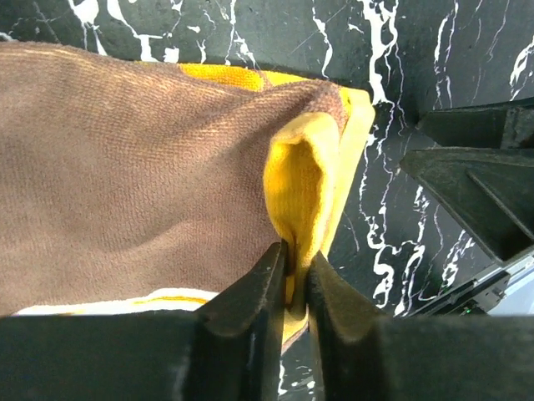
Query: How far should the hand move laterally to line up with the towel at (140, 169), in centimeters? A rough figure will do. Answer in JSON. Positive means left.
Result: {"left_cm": 7}
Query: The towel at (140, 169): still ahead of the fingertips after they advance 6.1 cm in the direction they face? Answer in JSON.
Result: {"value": false}
